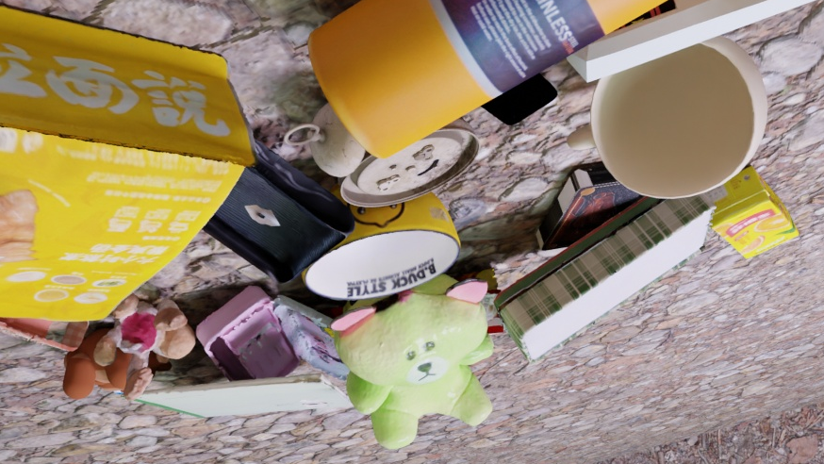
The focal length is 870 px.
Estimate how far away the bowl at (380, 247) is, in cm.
64.2
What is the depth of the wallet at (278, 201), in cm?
56.5
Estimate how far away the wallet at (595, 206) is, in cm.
75.4
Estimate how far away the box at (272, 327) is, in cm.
84.5
